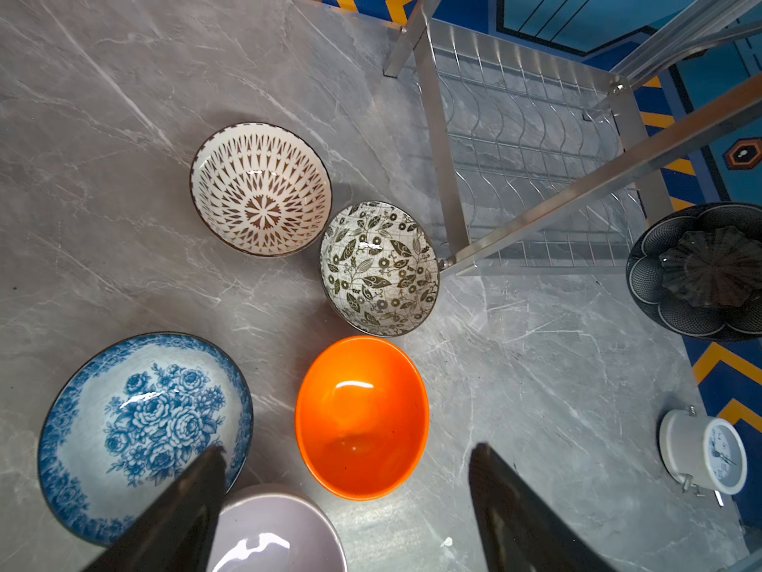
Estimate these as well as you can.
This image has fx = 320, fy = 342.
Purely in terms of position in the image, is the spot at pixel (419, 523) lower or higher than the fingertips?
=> lower
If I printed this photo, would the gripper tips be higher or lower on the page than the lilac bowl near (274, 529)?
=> higher
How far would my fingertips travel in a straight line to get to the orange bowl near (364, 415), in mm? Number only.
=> 201
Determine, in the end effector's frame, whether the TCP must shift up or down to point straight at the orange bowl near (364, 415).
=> down
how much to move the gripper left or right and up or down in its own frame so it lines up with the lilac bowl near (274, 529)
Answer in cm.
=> left 6.0, then down 19.1
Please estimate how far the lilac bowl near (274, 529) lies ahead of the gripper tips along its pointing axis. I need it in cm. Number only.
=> 8.1
